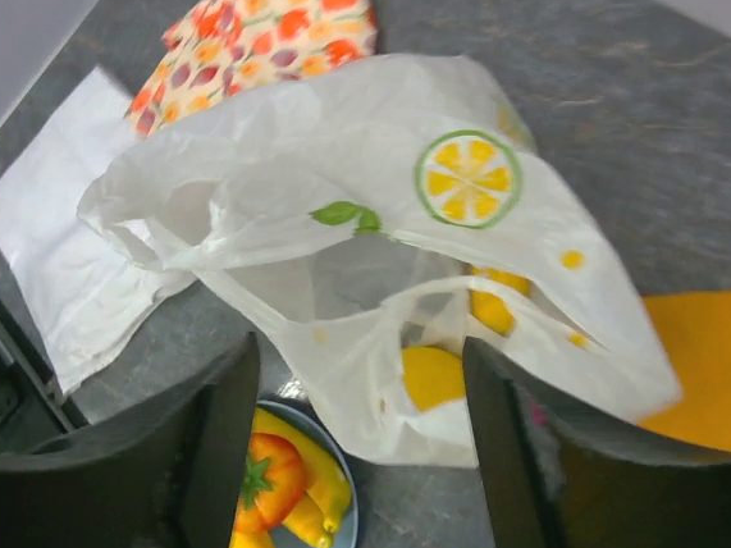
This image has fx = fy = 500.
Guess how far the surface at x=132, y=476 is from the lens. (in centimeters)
7 cm
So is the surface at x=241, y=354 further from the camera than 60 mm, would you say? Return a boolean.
true
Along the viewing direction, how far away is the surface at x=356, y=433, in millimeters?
311 mm
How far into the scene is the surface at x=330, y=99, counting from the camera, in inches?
13 in
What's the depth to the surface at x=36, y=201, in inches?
24 in
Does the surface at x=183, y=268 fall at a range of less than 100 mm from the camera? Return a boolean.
false
